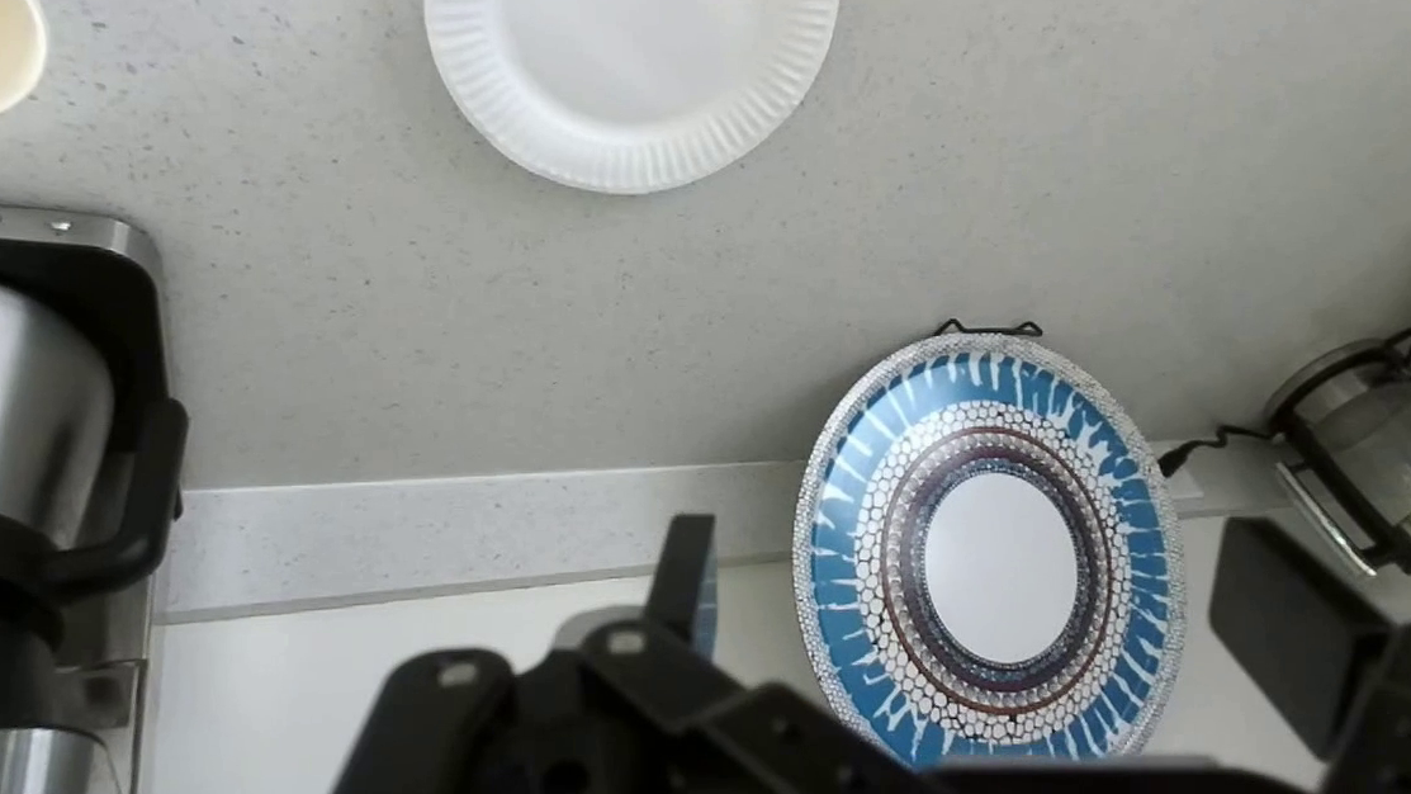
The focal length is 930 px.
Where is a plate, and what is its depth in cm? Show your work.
Position in the image: (633, 72)
Edges: (448, 89), (809, 89)
Size in pixels = 809 - 448 = 361 px
Actual size ~ 20.9 cm
Distance = focal length * actual size / size in pixels = 930 * 20.9 / 361 = 53.8 cm
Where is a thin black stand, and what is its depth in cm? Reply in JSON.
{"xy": [989, 326], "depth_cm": 84.1}
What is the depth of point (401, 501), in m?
0.74
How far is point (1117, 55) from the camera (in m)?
0.64
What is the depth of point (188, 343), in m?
0.59
